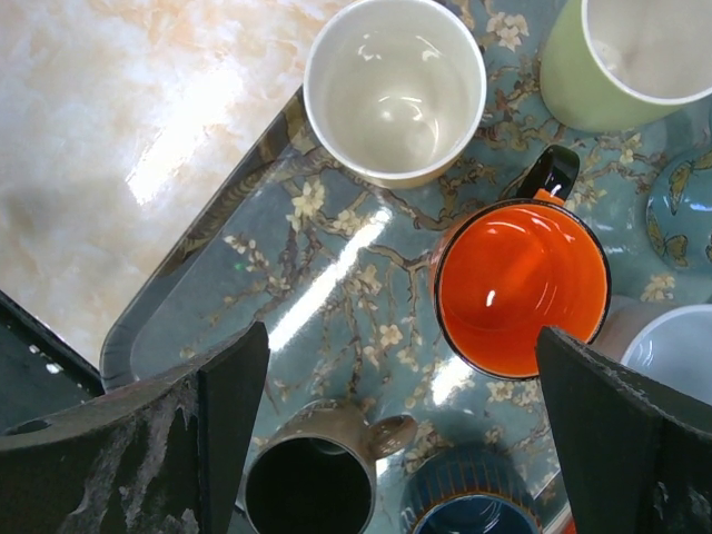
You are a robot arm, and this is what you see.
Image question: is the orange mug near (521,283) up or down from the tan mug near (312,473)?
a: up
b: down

a

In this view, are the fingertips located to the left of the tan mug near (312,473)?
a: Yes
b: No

b

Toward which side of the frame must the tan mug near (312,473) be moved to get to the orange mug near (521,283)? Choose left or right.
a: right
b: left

a

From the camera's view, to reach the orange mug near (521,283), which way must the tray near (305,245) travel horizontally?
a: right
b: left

a

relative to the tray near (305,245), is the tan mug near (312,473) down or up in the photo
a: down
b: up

a

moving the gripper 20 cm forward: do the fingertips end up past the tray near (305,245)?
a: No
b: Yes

b

